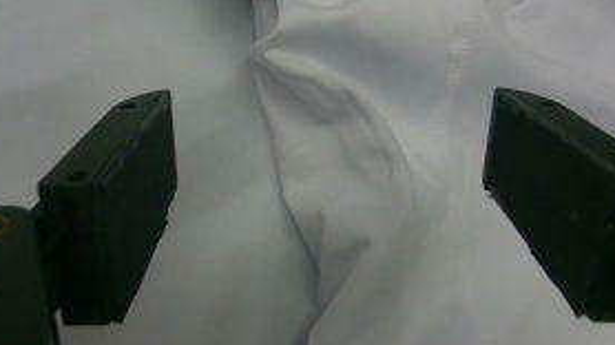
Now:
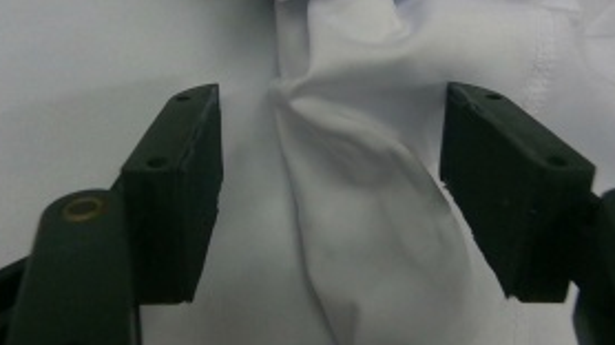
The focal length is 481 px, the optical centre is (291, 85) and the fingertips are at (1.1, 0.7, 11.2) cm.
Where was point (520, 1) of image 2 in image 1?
out of view
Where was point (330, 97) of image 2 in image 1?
[295, 51]
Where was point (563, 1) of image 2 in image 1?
out of view
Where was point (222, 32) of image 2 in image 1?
[207, 14]
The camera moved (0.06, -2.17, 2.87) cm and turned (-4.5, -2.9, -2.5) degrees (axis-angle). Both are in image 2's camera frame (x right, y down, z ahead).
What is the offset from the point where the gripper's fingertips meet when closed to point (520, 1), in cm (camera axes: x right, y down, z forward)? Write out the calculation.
Same point in image 1: out of view, so can't triangulate
Estimated depth ~ 12.5 cm
Right of the camera = (x - centre x) * depth / focal length = (520 - 291) * 12.5 / 481 = 6.0 cm
Down from the camera = (y - centre y) * depth / focal length = (1 - 85) * 12.5 / 481 = -2.2 cm
From the fingertips = (right, down, depth) - fingertips = (6.0, -2.2, 12.5) - (1.1, 0.7, 11.2) = (4.9, -2.9, 1.3) cm
If I closed now, would that point be between the fingertips? no
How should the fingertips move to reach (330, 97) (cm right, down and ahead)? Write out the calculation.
Same point in image 1: (295, 51)
Lens distortion: small
Without the rotation = (295, 51) rotated by (4.5, 2.9, 2.5) degrees = (322, 13)
Disparity in y = 13 - 97 = -84 px
Pixels from centre = 13 - 85 = -72 px
Depth = (focal length * move down - pixels from centre * move ahead) / disparity = (481 * (-2.17) - (-72) * 2.87) / (-84) = (-1043.77 - (-206.64)) / (-84) = -837.13 / (-84) = 10.0 cm
Right of the camera = (x - centre x) * depth / focal length = (330 - 291) * 10.0 / 481 = 0.8 cm
Down from the camera = (y - centre y) * depth / focal length = (97 - 85) * 10.0 / 481 = 0.2 cm
From the fingertips = (right, down, depth) - fingertips = (0.8, 0.2, 10.0) - (1.1, 0.7, 11.2) = (-0.3, -0.5, -1.2) cm
If I closed now, would that point be between the fingertips? yes
